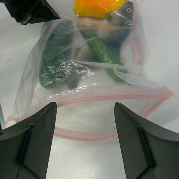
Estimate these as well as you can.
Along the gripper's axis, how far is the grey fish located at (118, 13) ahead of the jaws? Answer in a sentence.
Measured along the approach axis, the fingertips are short of the grey fish located at (118, 13) by 22.1 cm.
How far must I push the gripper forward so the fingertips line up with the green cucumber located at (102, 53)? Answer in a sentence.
To be level with the green cucumber located at (102, 53), the gripper must still advance 14.6 cm.
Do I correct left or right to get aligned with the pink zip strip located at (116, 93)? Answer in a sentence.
From the hand's current position, the pink zip strip located at (116, 93) is to the right.
